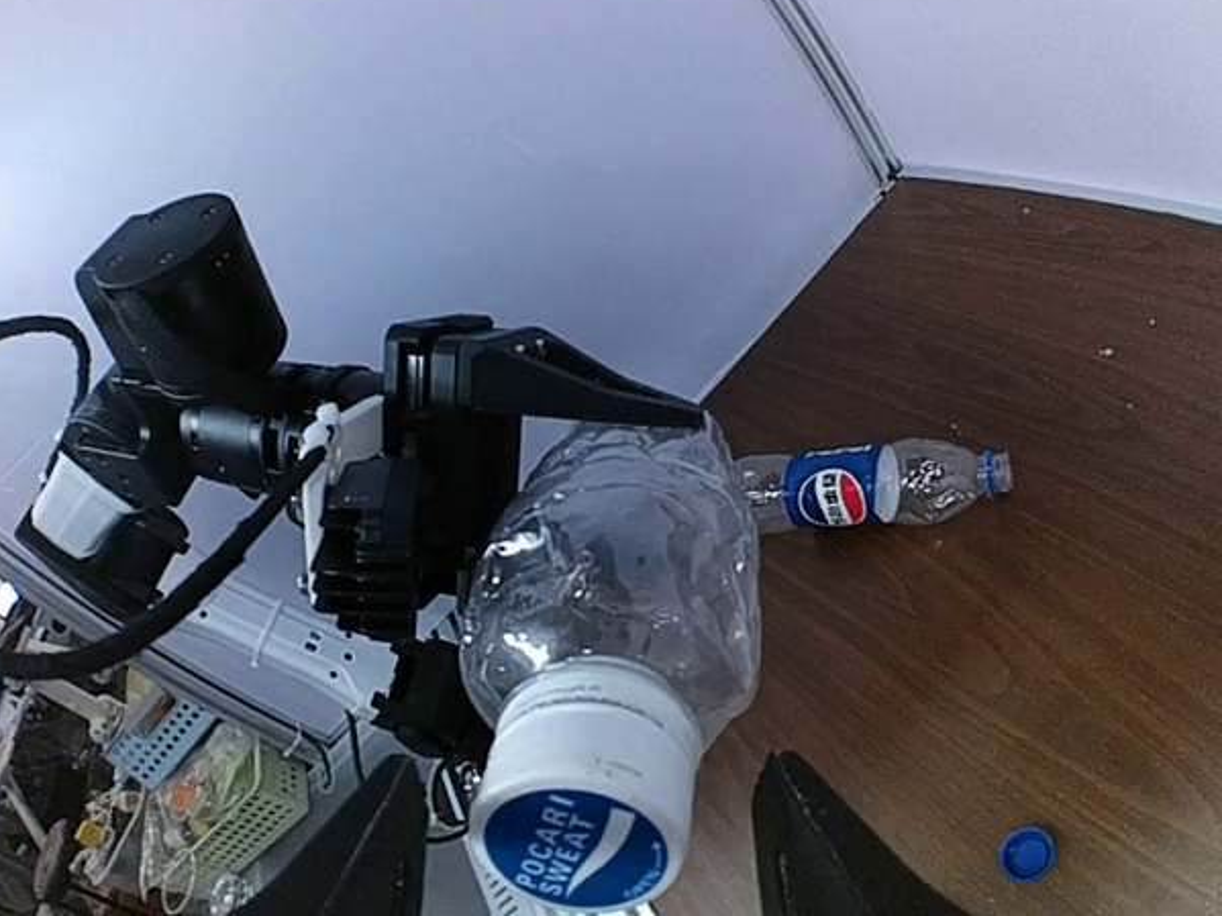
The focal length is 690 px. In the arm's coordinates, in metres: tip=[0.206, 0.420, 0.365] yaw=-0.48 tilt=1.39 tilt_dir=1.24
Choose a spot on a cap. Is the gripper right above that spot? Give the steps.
Cap: pixel (580, 815)
Going straight down, the gripper lands at: (590, 793)
Error right in the image ~ 0.005 m
Error up in the image ~ -0.008 m
Image right, in the arm's axes = (cos(yaw), sin(yaw)) = (cos(-0.48), sin(-0.48)) = (0.887, -0.462)
Image up, in the arm's axes = (-sin(yaw), cos(yaw)) = (0.462, 0.887)
Move = error right * image right + error up * image up = 0.005 * (0.887, -0.462) + (-0.008) * (0.462, 0.887) = (0.001, -0.009) m
Target = tip + move = (0.206, 0.420) + (0.001, -0.009) = (0.207, 0.411) m
Distance to move = sqrt(0.001**2 + (-0.009)**2) = 0.009 m
Lined up (within 0.02 m)? 0.009 < 0.02, so yes
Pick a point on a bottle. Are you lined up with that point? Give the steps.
Bottle: pixel (906, 482)
Going straight down, the gripper lands at: (590, 793)
Error right in the image ~ 0.049 m
Error up in the image ~ 0.291 m
Image right, in the arm's axes = (cos(yaw), sin(yaw)) = (cos(-0.48), sin(-0.48)) = (0.887, -0.462)
Image up, in the arm's axes = (-sin(yaw), cos(yaw)) = (0.462, 0.887)
Move = error right * image right + error up * image up = 0.049 * (0.887, -0.462) + 0.291 * (0.462, 0.887) = (0.178, 0.235) m
Target = tip + move = (0.206, 0.420) + (0.178, 0.235) = (0.384, 0.655) m
Distance to move = sqrt(0.178**2 + 0.235**2) = 0.295 m
Lined up (within 0.02 m)? 0.295 >= 0.02, so no
